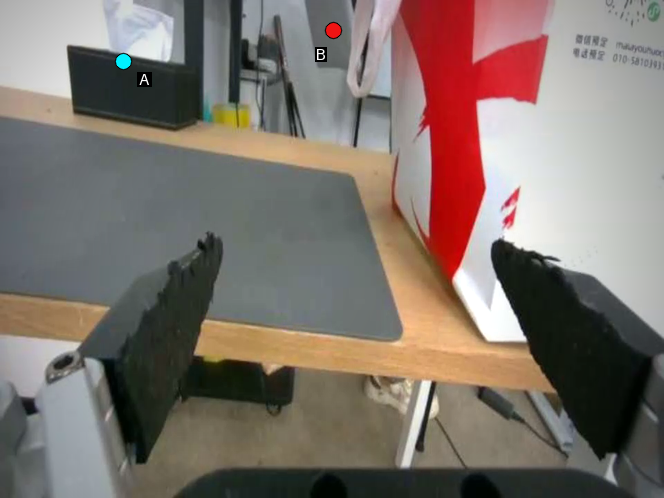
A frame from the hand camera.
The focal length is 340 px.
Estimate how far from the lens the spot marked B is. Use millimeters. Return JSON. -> {"value_mm": 1812}
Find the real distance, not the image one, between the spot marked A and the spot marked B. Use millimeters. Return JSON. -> {"value_mm": 1401}
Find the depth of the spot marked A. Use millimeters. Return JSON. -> {"value_mm": 628}
